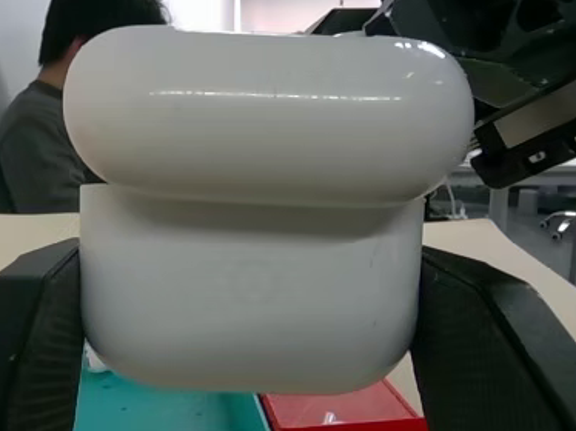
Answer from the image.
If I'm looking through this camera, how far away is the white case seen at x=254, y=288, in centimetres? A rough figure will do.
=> 8 cm
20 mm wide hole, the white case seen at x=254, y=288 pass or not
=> No
